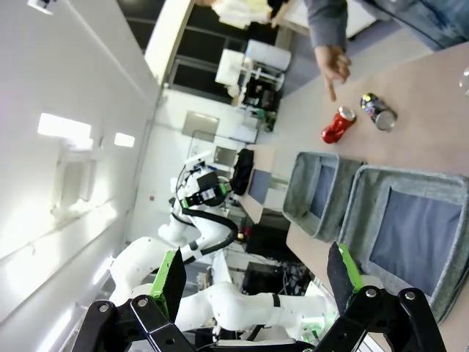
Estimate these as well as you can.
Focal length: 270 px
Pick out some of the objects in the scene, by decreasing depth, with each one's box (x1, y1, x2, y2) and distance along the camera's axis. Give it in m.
1. black backpack: [230, 149, 254, 195], 2.479 m
2. gray fabric bin: [283, 152, 363, 242], 0.843 m
3. red crushed soda can: [321, 106, 356, 144], 0.707 m
4. black soda can: [361, 93, 396, 131], 0.521 m
5. gray fabric bin: [339, 166, 469, 321], 0.439 m

